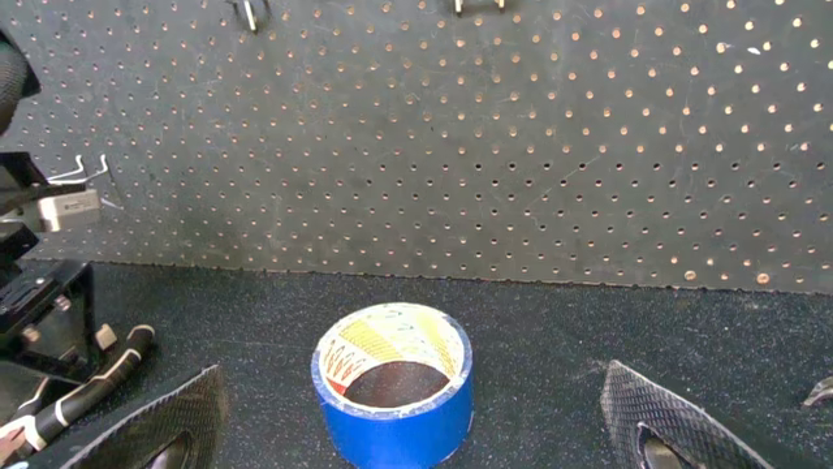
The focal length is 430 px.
how far to the tape roll at column 389, row 383 from the fingertips
A rough figure will do. Write numbers in words. -> twenty centimetres
